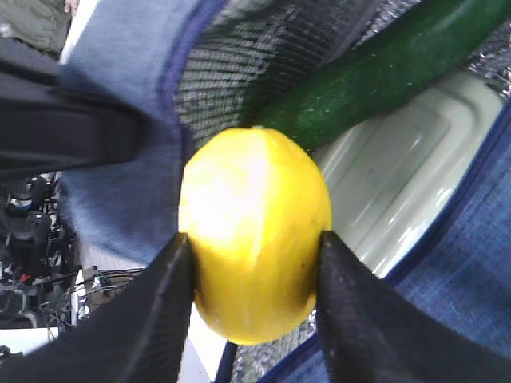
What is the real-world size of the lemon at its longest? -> 6 centimetres
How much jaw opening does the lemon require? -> 4 centimetres
